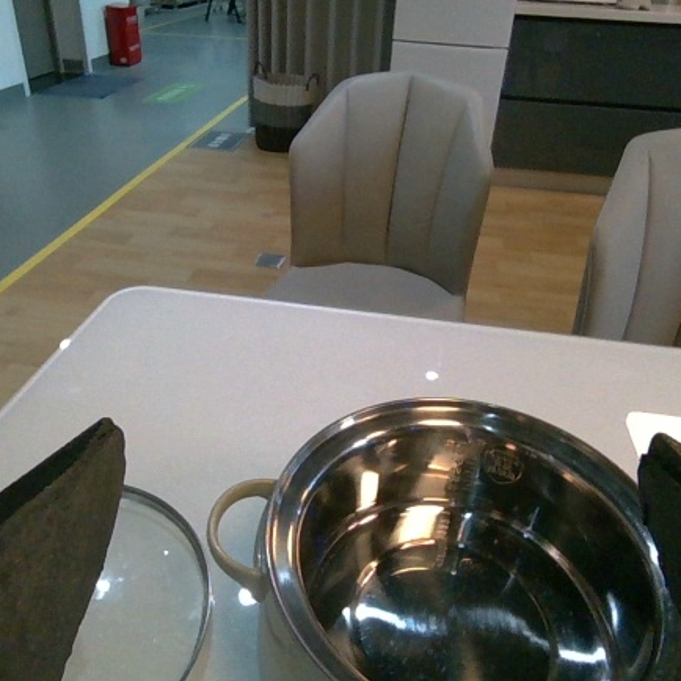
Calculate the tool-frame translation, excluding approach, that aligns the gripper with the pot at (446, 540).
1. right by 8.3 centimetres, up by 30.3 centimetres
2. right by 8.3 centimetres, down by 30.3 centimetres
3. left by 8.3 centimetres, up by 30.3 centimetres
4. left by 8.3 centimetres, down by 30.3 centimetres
2
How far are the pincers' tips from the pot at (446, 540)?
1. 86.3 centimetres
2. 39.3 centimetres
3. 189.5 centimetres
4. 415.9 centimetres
2
